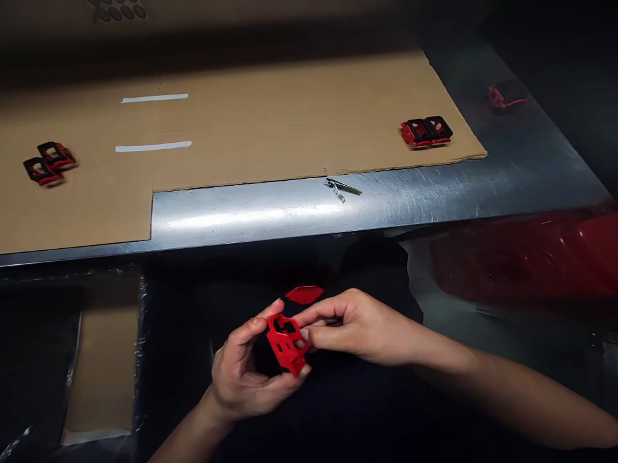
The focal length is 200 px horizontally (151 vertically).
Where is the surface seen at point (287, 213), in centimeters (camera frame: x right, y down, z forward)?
(-3.4, -3.7, 30.7)

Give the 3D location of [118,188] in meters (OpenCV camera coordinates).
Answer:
(-0.308, -0.093, 0.288)

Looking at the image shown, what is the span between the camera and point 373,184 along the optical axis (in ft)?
1.09

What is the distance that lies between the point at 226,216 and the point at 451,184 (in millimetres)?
356

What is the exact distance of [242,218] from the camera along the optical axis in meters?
0.30

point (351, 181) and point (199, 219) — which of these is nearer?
point (199, 219)

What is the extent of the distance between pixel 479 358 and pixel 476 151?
0.38 metres

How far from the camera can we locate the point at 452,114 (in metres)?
0.39

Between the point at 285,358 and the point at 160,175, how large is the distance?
1.214 ft

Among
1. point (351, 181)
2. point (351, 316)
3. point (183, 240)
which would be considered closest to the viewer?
point (351, 316)

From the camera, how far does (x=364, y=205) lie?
0.32 meters

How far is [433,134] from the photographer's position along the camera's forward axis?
349 mm

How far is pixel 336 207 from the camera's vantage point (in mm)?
317

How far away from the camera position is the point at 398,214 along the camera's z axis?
32.5 centimetres

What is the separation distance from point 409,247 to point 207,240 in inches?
43.77

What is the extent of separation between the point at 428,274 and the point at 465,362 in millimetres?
1087

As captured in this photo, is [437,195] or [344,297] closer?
[344,297]

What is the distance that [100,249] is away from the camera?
10.39 inches

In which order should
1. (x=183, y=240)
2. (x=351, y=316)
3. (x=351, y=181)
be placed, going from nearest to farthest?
(x=351, y=316) < (x=183, y=240) < (x=351, y=181)

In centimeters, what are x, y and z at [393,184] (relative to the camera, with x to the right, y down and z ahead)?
(13.0, -9.8, 33.7)

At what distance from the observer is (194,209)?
0.29m

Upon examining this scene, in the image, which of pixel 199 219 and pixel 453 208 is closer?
pixel 199 219

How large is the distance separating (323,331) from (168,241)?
0.838 feet
